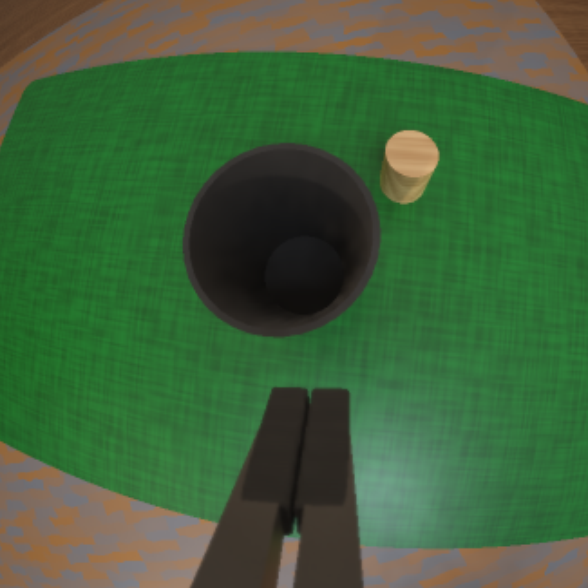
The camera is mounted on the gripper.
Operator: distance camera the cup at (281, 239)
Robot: 9.7 inches
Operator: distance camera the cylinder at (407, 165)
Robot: 8.1 inches
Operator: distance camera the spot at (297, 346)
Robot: 9.7 inches
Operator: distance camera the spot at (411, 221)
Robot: 9.7 inches
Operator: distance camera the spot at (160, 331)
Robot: 10.3 inches
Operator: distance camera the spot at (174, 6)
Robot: 12.2 inches
